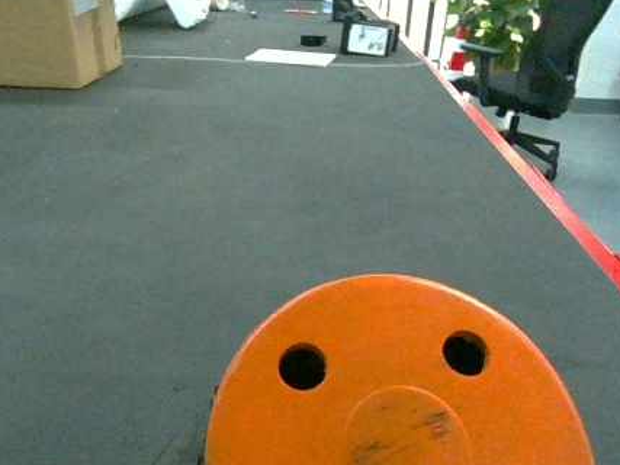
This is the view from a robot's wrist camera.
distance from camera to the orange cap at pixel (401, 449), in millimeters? 66 millimeters
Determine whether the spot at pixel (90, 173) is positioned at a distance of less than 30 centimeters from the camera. no
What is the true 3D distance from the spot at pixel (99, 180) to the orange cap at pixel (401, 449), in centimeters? 76.3 centimeters
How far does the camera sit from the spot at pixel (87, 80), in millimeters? 1203 millimeters
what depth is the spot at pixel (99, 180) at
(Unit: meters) 0.766 meters
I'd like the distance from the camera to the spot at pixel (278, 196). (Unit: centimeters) 74.5 centimeters
